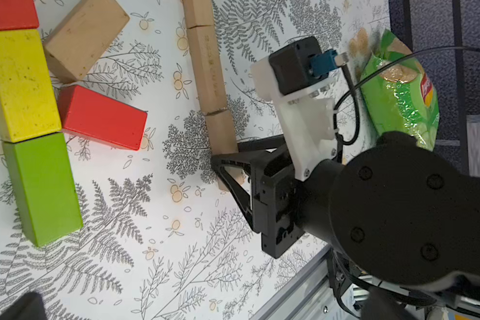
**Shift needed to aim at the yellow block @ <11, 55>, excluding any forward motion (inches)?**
Move the gripper 4.2in left and 1.4in up.

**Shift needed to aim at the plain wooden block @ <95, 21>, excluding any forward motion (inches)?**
Move the gripper 2.7in left and 1.8in up.

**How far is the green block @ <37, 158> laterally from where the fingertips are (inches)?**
For the green block @ <37, 158>: 3.8in left.

